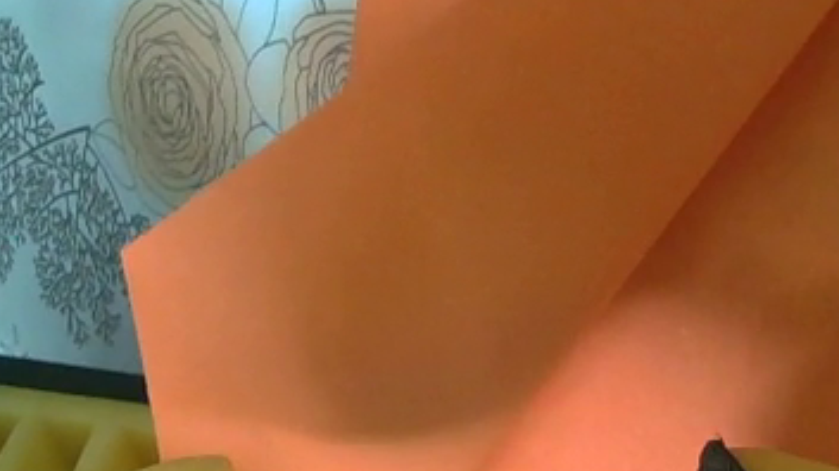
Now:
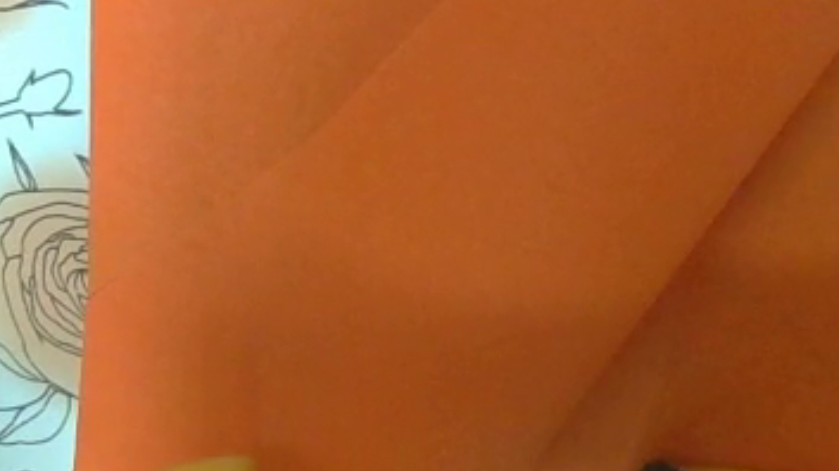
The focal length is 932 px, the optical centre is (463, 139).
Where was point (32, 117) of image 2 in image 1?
out of view
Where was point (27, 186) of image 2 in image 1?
[319, 10]
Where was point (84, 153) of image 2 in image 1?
out of view
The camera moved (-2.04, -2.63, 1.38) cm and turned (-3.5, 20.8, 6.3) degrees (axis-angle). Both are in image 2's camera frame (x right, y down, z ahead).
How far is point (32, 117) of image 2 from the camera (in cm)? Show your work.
In image 1: out of view, so can't triangulate
Estimated depth ≈ 9.9 cm
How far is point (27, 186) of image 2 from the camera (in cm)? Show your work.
In image 1: (319, 10)
Lens distortion: small
Without the rotation = (319, 10) rotated by (3.5, -20.8, -6.3) degrees = (-89, -32)
Parallax in y = -32 − 186 = -218 px
Pixels from centre = -32 − 139 = -171 px
Depth = (focal length × move down − pixels from centre × move ahead) ÷ parallax = (932 × (-2.63) − (-171) × 1.38) ÷ (-218) = (-2451.16 − (-235.98)) ÷ (-218) = -2215.18 ÷ (-218) = 10.2 cm
